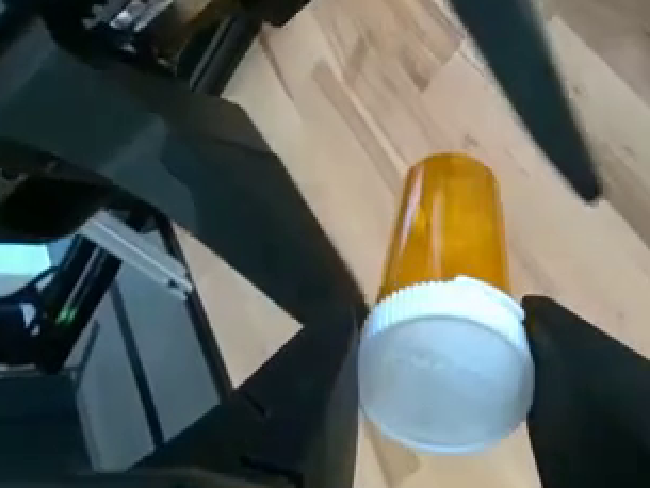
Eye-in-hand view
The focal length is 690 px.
How wide is the orange bottle from the gripper's point of view in cm?
Around 2.0 centimetres, I'd say.
